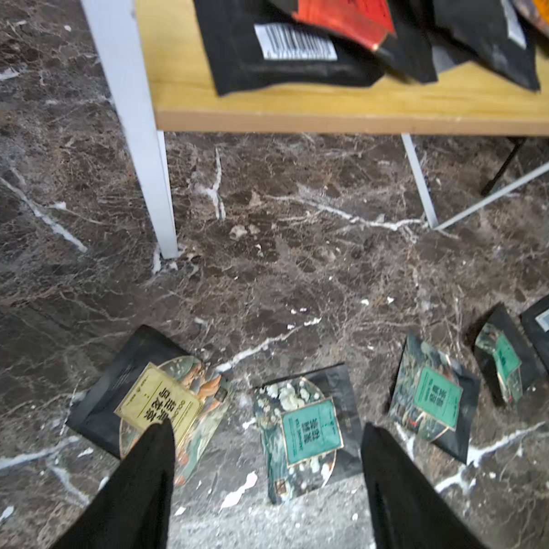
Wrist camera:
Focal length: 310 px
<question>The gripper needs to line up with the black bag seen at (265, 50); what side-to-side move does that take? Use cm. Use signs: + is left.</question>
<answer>0.6</answer>
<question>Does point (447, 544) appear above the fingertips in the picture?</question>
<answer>no</answer>
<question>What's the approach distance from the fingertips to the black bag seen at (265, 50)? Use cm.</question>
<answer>8.7</answer>
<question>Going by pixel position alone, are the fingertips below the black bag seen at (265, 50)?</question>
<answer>yes</answer>
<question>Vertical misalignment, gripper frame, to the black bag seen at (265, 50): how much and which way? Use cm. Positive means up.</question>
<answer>10.5</answer>
